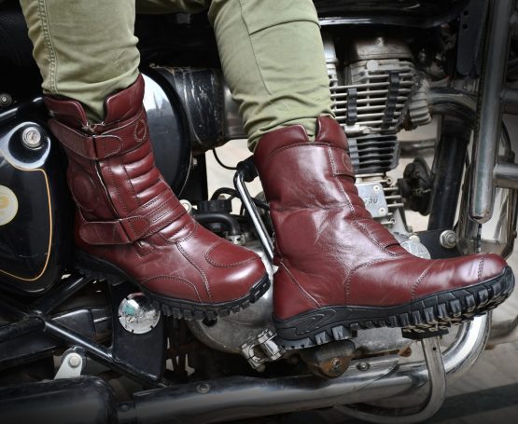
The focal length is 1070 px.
is the maroon leather boot at column 355, row 252 nearer to camera compared to the motorcycle frame tube at column 448, row 172
Answer yes or no. Answer: Yes
is point column 412, row 179 nearer to camera compared to the kick start lever at column 249, row 203
Answer yes or no. Answer: No
is point column 64, row 60 nearer to camera compared to point column 357, row 93
Answer yes or no. Answer: Yes
Find the depth of the motorcycle engine at column 372, row 155. Measure in centimetres. Round it. Say it as you would aloud. Answer: One hundred forty-eight centimetres
distance camera point column 156, row 359
Measure in centimetres. Round it. Say it as you would aloud. Answer: One hundred forty centimetres
Tell me how far into the scene the chrome engine cover at column 238, row 321 sits, measured from the camera. Measure in centimetres. Round it. Say it as you would aloud. Answer: One hundred forty-one centimetres
